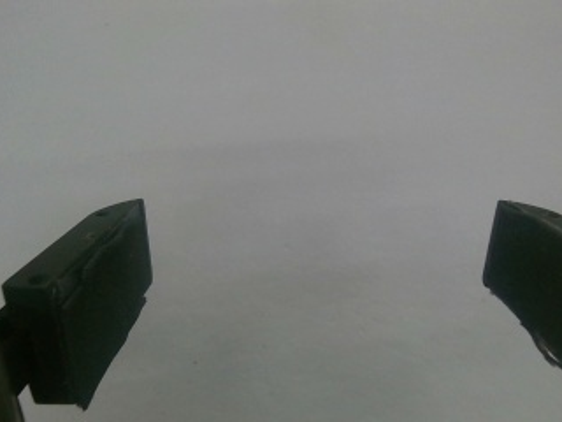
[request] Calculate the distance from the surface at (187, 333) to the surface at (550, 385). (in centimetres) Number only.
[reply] 12.1
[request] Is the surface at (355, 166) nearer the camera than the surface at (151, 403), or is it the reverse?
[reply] surface at (151, 403)
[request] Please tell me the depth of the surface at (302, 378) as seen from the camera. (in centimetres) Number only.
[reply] 12.1
